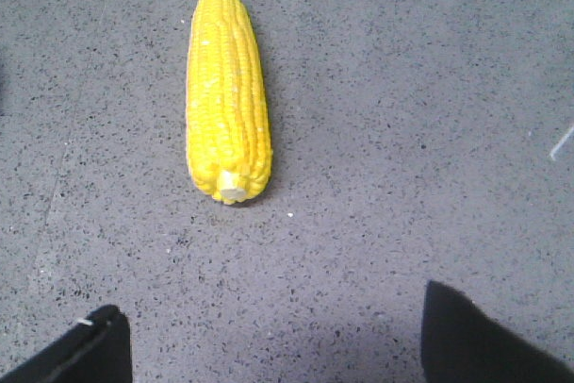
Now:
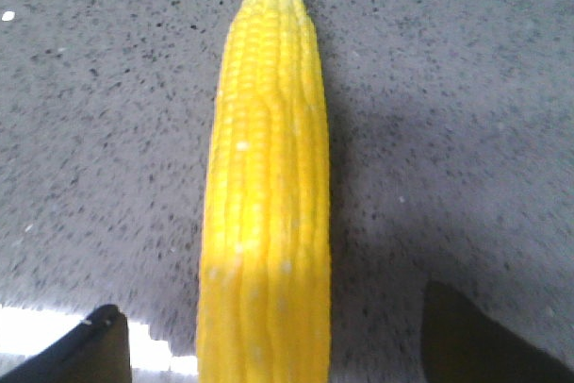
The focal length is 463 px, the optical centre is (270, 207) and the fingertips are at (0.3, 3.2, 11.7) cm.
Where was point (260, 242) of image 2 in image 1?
[218, 79]
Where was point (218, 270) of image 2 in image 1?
[195, 100]
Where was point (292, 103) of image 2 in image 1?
[231, 24]
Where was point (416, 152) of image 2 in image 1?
[319, 74]
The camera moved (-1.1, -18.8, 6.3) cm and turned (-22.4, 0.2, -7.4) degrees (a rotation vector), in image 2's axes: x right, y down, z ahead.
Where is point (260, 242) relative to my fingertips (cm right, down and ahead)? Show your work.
In image 1: (218, 79)
Lens distortion: small
Without the rotation = (218, 79) rotated by (22.4, -0.2, 7.4) degrees = (239, -160)
Parallax in y = -160 - 242 = -402 px
Pixels from centre = -160 - 207 = -367 px
Depth = (focal length * move down - pixels from centre * move ahead) / parallax = (463 * (-18.8) - (-367) * 6.3) / (-402) = (-8704.4 - (-2312.1)) / (-402) = -6392.3 / (-402) = 15.9 cm
Right of the camera = (x - centre x) * depth / focal length = (260 - 270) * 15.9 / 463 = -0.3 cm
Down from the camera = (y - centre y) * depth / focal length = (242 - 207) * 15.9 / 463 = 1.2 cm
From the fingertips = (right, down, depth) - fingertips = (-0.3, 1.2, 15.9) - (0.3, 3.2, 11.7) = (-0.6, -2.0, 4.2) cm
Between the fingers? no
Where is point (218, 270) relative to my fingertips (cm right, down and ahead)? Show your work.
In image 1: (195, 100)
Lens distortion: small
Without the rotation = (195, 100) rotated by (22.4, -0.2, 7.4) degrees = (209, -134)
Parallax in y = -134 - 270 = -404 px
Pixels from centre = -134 - 207 = -341 px
Depth = (focal length * move down - pixels from centre * move ahead) / parallax = (463 * (-18.8) - (-341) * 6.3) / (-404) = (-8704.4 - (-2148.3)) / (-404) = -6556.1 / (-404) = 16.2 cm
Right of the camera = (x - centre x) * depth / focal length = (218 - 270) * 16.2 / 463 = -1.8 cm
Down from the camera = (y - centre y) * depth / focal length = (270 - 207) * 16.2 / 463 = 2.2 cm
From the fingertips = (right, down, depth) - fingertips = (-1.8, 2.2, 16.2) - (0.3, 3.2, 11.7) = (-2.1, -1.0, 4.5) cm
Between the fingers? no
